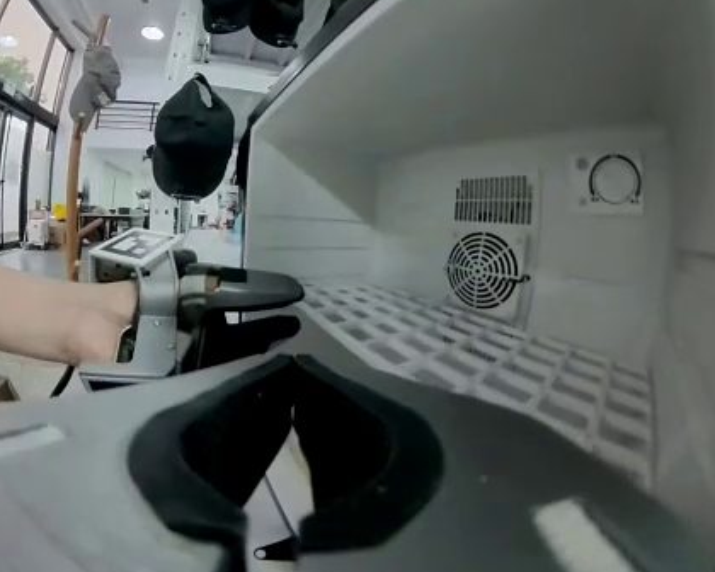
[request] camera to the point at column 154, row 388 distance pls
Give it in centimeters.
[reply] ~6.5 cm
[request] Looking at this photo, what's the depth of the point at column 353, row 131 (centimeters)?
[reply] ~24.3 cm
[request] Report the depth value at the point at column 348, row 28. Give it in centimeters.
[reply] ~10.0 cm
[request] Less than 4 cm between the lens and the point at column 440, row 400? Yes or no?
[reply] no
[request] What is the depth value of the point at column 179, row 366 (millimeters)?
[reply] ~140 mm
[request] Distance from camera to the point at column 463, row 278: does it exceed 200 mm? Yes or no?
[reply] yes
